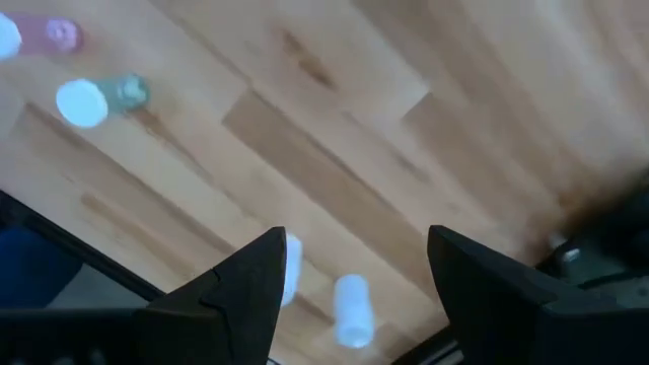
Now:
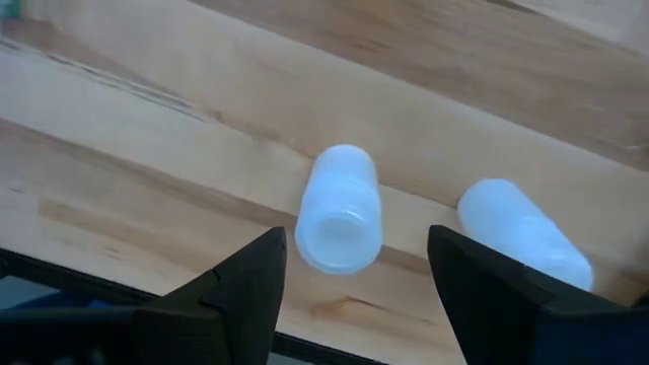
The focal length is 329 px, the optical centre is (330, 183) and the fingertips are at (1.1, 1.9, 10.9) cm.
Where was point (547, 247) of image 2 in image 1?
[360, 320]
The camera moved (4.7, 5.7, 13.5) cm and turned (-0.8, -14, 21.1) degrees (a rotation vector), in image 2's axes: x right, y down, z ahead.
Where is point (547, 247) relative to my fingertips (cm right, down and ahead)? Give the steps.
Same point in image 1: (360, 320)
Lens distortion: small
With the camera's turn undone = (360, 320) rotated by (0.8, 14, -21.1) degrees = (494, 288)
Parallax in x = 494 - 547 = -53 px
Pixels from centre = 494 - 330 = 164 px
Depth = (focal length × move right - pixels from centre × move ahead) / parallax = (329 × 4.7 - 164 × 13.5) / (-53) = (1546.3 - 2214) / (-53) = -667.7 / (-53) = 12.6 cm
Right of the camera = (x - centre x) × depth / focal length = (547 - 330) × 12.6 / 329 = 8.3 cm
Down from the camera = (y - centre y) × depth / focal length = (247 - 183) × 12.6 / 329 = 2.5 cm
Offset = (right, down, depth) - fingertips = (8.3, 2.5, 12.6) - (1.1, 1.9, 10.9) = (7.2, 0.6, 1.7) cm
If I closed now, would that point be between the fingertips? no
